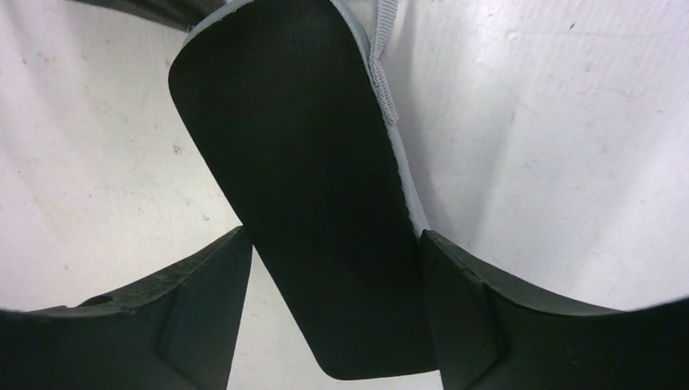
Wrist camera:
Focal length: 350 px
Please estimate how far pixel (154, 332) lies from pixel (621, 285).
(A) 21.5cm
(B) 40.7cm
A
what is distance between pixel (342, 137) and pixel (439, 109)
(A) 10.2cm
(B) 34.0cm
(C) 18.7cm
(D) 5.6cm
D
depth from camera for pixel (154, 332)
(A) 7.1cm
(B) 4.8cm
A
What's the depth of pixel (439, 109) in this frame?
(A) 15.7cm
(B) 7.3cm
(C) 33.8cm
A
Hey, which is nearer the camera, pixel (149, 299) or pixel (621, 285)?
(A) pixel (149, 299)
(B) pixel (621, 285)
A
